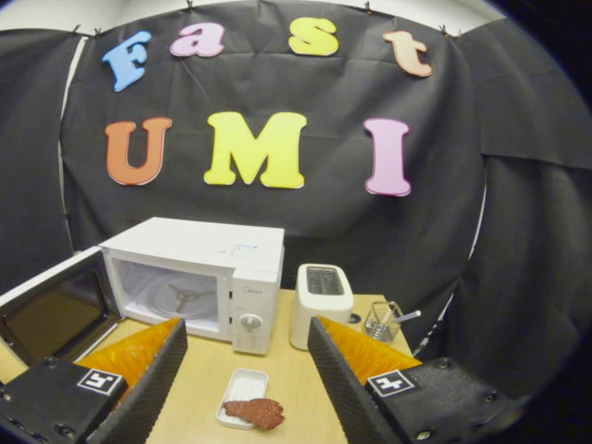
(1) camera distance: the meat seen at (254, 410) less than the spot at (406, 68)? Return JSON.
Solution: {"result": true}
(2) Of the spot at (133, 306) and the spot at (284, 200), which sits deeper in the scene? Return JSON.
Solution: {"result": "spot at (284, 200)"}
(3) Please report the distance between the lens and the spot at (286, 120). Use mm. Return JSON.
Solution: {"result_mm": 806}
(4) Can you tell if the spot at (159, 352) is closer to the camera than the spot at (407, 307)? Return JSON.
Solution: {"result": true}
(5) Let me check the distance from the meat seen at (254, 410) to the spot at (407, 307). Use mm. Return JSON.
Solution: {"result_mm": 837}
